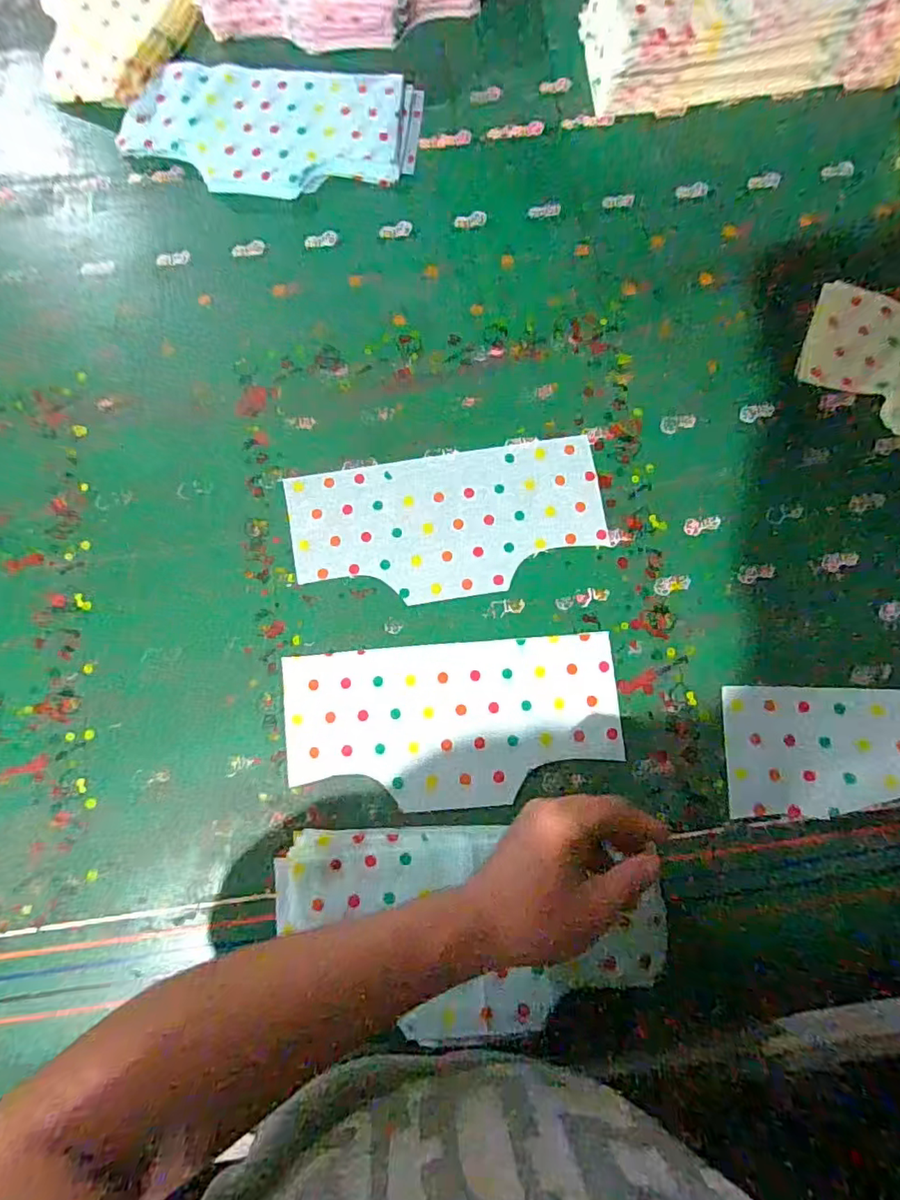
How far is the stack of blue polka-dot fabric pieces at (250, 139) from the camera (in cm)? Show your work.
Edge pixels: (120, 124), (417, 141)
True size ≈ 31.0 cm
Size in the image = √((417 - 120)² + (141 - 124)²) = 297 px
Focal length ≈ 550 px
Depth = focal length · true size / size in the image = 550 · 31.0 / 297 = 57.4 cm
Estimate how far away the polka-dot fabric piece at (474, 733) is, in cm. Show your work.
Edge pixels: (284, 743), (621, 718)
True size ≈ 28.6 cm
Size in the image = √((621 - 284)² + (743 - 718)²) = 338 px
Depth = focal length · true size / size in the image = 550 · 28.6 / 338 = 46.5 cm
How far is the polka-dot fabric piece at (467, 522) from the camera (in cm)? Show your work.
Edge pixels: (291, 551), (601, 503)
True size ≈ 28.5 cm
Size in the image = √((601 - 291)² + (551 - 503)²) = 314 px
Depth = focal length · true size / size in the image = 550 · 28.5 / 314 = 49.9 cm
